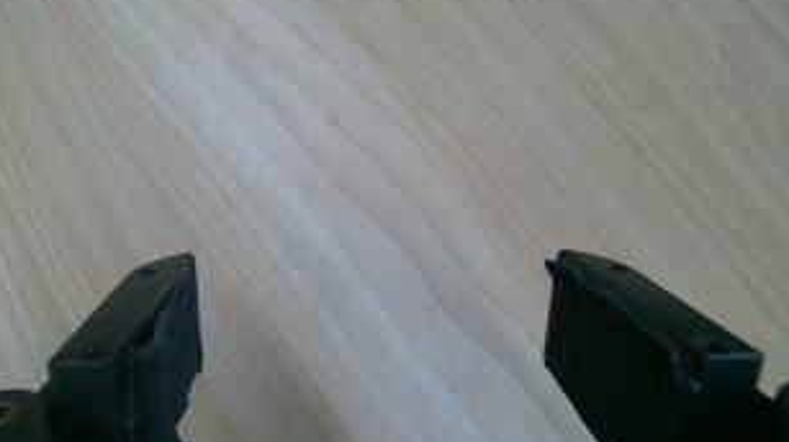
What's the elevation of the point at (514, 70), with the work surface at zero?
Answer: 0.0 cm
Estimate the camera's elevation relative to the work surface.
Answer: 14.8 cm
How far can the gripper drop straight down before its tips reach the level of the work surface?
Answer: 4.5 cm
